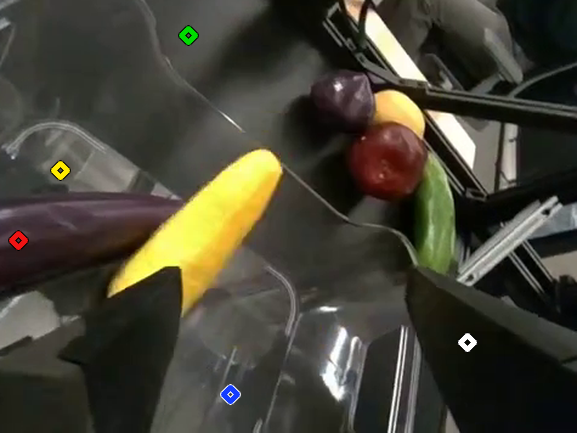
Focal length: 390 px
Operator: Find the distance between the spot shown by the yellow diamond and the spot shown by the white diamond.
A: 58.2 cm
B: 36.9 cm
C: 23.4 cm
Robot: C
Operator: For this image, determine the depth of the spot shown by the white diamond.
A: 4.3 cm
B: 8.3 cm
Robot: B
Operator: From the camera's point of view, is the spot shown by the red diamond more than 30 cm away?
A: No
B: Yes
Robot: A
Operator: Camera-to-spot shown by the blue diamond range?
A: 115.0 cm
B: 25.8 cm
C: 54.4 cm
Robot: B
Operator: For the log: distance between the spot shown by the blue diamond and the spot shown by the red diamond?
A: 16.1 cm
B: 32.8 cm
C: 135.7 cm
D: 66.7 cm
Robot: A
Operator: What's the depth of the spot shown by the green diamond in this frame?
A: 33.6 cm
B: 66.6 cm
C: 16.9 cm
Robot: A
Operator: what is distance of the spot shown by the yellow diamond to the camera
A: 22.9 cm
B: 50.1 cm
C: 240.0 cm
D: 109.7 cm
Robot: A
